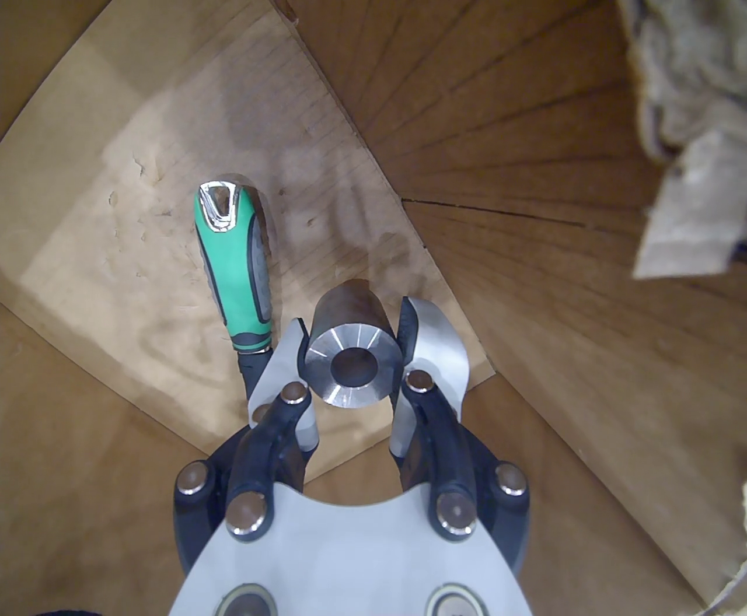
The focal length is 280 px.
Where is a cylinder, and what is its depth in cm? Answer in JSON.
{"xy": [353, 356], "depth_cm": 10.4}
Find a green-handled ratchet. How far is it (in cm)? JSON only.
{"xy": [229, 234], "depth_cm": 12.5}
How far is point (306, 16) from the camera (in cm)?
9.3
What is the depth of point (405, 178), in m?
0.119
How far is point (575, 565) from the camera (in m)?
0.111
